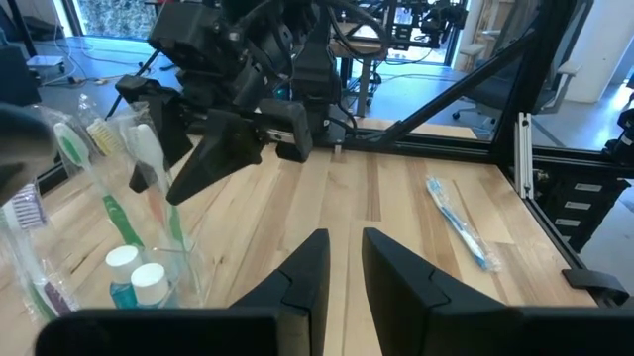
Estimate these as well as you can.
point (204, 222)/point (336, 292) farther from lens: point (204, 222)
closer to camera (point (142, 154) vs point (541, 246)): point (142, 154)
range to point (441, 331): 5 cm
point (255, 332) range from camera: 3 cm
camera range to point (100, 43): 452 cm
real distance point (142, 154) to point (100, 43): 559 cm
